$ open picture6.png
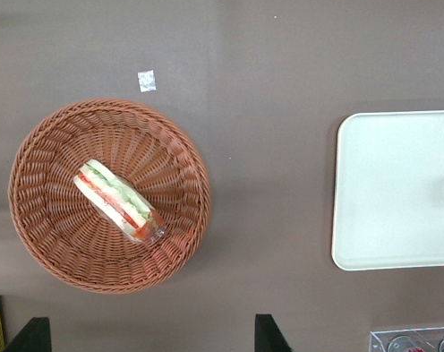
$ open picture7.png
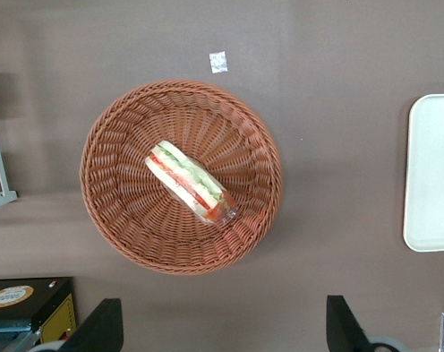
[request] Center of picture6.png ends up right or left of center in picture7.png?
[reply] Right.
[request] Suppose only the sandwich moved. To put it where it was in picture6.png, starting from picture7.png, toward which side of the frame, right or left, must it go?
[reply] Left.
